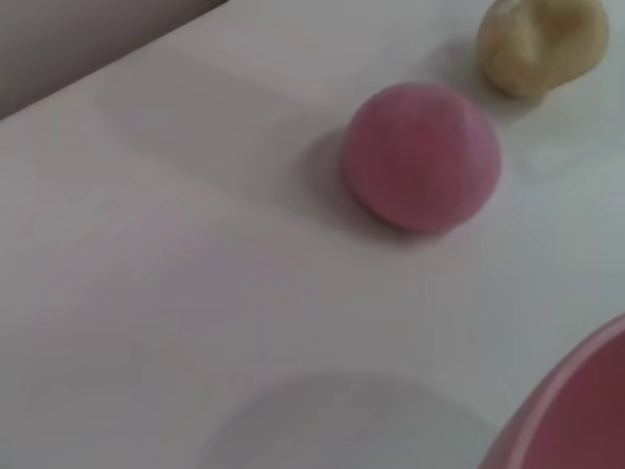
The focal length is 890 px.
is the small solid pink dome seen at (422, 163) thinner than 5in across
Yep.
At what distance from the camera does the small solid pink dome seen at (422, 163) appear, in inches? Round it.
14in.
